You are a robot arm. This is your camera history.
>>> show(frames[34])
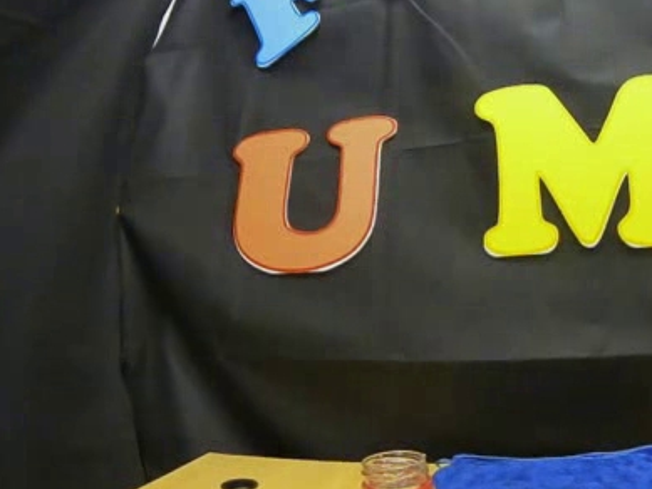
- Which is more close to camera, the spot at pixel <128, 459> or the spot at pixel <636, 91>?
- the spot at pixel <636, 91>
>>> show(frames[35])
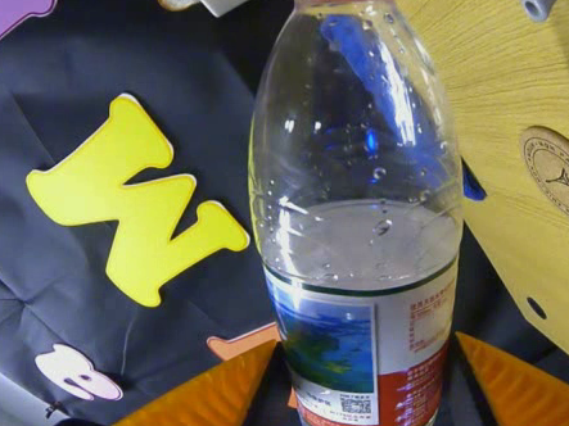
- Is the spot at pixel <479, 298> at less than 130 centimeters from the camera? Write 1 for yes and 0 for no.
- 1
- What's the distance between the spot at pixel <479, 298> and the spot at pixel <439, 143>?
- 74.9 centimeters
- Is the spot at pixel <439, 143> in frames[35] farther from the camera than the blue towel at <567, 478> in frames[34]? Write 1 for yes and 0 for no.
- 0
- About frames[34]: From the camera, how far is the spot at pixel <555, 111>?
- 70.0 centimeters
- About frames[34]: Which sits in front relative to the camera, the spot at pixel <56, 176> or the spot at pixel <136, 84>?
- the spot at pixel <56, 176>
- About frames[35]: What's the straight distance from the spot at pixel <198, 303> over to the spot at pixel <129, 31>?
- 54.2 centimeters
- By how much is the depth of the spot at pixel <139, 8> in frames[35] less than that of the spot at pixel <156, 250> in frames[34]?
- 40.9 centimeters
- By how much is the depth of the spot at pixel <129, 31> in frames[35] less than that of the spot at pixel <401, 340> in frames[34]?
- 17.4 centimeters
